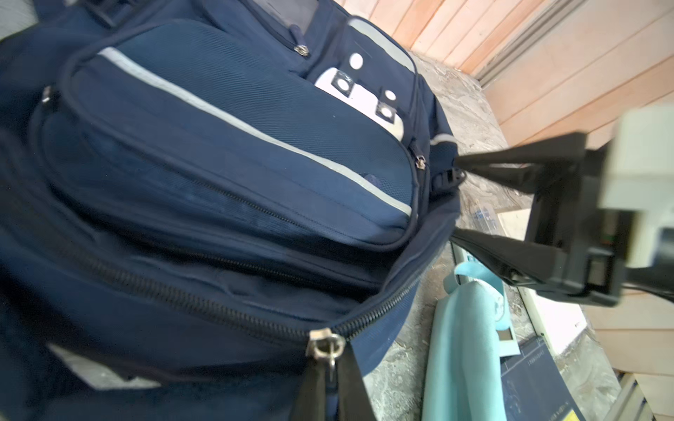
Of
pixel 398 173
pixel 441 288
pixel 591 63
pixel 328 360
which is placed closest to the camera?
pixel 328 360

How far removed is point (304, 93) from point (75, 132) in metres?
0.14

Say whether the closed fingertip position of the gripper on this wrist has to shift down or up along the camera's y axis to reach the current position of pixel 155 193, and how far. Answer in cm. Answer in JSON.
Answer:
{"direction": "up", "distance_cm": 6.2}

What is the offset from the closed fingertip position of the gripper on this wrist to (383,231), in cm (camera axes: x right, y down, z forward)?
(3.8, -4.0, 7.3)

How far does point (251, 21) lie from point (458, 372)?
0.36m

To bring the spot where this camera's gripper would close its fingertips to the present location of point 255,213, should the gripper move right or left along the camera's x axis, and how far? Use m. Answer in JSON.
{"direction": "left", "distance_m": 0.041}

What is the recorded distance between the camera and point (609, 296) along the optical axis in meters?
0.14

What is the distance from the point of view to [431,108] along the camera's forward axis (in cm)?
31.5

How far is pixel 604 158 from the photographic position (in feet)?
0.50

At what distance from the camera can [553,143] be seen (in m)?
0.16

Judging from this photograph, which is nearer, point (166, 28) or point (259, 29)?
point (166, 28)

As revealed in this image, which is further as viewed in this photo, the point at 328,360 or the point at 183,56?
the point at 183,56

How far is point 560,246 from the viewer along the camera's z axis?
154 millimetres

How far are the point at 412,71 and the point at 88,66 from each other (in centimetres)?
33.0

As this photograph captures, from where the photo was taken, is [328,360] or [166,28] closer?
[328,360]

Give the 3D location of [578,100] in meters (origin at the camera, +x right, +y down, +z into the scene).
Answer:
(0.566, -0.247, 0.537)

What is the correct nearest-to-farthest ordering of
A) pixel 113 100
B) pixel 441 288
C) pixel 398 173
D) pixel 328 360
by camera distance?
1. pixel 328 360
2. pixel 113 100
3. pixel 398 173
4. pixel 441 288

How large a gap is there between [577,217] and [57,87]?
29.6cm

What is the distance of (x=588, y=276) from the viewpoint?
141 millimetres

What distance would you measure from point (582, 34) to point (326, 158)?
745 mm

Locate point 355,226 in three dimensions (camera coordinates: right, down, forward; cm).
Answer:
(1.6, 0.7, 15.7)

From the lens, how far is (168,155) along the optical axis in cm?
11.8

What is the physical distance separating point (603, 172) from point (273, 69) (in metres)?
0.24

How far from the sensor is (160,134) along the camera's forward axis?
0.12 metres

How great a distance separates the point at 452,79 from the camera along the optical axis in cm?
56.6

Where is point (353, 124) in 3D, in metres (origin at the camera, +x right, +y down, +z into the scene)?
(0.020, -0.074, 0.206)

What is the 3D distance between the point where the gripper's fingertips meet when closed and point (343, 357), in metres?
0.02
